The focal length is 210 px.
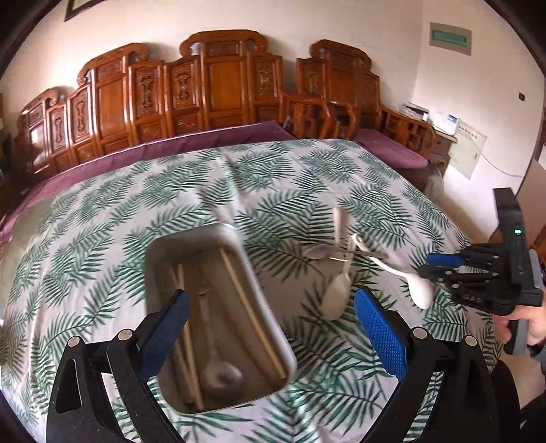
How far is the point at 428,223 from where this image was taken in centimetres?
38.0

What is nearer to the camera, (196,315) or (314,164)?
(196,315)

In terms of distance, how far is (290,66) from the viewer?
1.03 metres

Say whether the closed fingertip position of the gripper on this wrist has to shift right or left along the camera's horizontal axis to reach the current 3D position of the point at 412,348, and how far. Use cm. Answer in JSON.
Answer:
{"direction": "right", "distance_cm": 5.4}

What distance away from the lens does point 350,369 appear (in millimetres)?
185

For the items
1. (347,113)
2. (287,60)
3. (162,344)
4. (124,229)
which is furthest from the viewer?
(287,60)

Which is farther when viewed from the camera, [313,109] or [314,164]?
[313,109]

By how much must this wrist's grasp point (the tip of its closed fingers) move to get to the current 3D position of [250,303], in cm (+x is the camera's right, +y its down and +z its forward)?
(-2.6, 5.1, 10.8)

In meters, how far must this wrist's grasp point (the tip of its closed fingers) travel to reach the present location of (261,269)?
0.15

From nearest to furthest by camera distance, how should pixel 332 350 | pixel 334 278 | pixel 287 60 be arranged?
pixel 332 350, pixel 334 278, pixel 287 60

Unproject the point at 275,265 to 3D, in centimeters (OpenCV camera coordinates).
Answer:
(0.4, 4.6, 28.9)

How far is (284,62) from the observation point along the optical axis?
100.9cm

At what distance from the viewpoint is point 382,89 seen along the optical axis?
125.2cm

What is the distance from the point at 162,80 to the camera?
0.83 metres

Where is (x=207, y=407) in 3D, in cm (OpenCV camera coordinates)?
(-6.5, 17.5, 14.8)

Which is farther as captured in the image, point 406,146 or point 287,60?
point 406,146

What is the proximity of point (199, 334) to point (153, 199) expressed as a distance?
0.31 metres

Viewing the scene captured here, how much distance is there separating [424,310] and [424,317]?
0.040ft

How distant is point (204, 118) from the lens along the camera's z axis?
103.3cm

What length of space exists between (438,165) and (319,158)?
1465mm

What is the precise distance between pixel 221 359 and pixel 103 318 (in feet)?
0.58

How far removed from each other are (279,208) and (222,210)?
4.13 inches

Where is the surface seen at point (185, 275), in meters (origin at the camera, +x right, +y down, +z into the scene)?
(-0.117, 0.058, 0.261)

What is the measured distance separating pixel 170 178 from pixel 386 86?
1800 mm

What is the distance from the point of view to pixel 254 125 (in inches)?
42.80

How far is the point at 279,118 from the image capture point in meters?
1.14

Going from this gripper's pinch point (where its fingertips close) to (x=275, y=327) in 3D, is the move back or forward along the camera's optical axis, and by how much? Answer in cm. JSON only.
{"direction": "forward", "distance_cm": 4.9}
